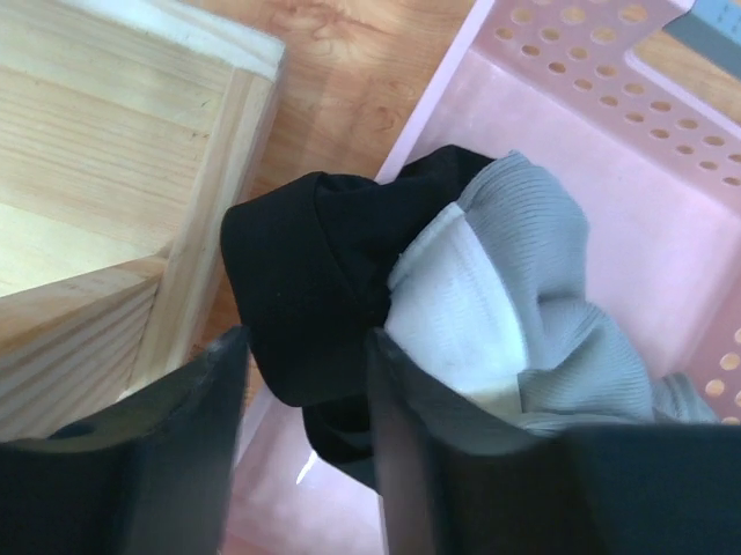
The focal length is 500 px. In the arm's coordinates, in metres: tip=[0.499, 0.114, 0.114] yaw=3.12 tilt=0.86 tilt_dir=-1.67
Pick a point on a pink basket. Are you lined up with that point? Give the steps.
Pink basket: at (698, 197)
Spot straight below the gripper: (307, 337)
Error right in the image ≈ 0.206 m
Error up in the image ≈ 0.059 m
Image right, in the arm's axes = (cos(yaw), sin(yaw)) = (cos(3.12), sin(3.12)) = (-1.000, 0.022)
Image up, in the arm's axes = (-sin(yaw), cos(yaw)) = (-0.022, -1.000)
Move = error right · image right + error up · image up = 0.206 · (-1.000, 0.022) + 0.059 · (-0.022, -1.000) = (-0.207, -0.054) m
Target = tip + move = (0.499, 0.114) + (-0.207, -0.054) = (0.292, 0.060) m
Distance to move = √((-0.207)² + (-0.054)²) = 0.214 m
Lined up (within 0.02 m)? 0.214 ≥ 0.02, so no
